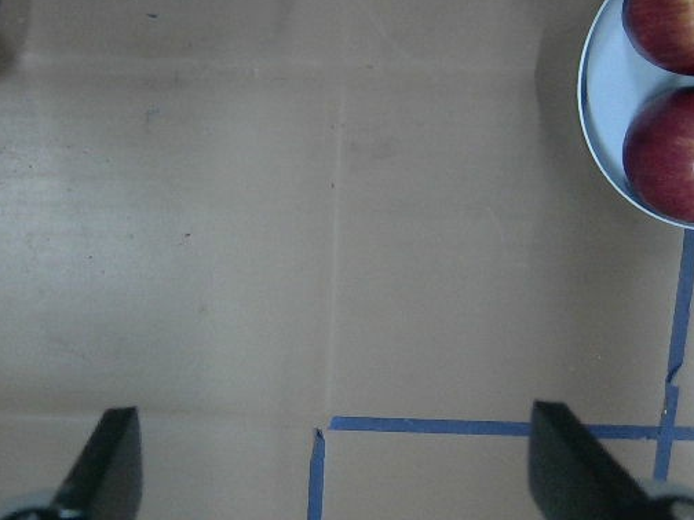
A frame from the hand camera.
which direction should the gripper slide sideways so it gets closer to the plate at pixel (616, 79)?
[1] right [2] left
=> 1
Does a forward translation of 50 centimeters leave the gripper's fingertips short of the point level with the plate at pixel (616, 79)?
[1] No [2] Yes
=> 1
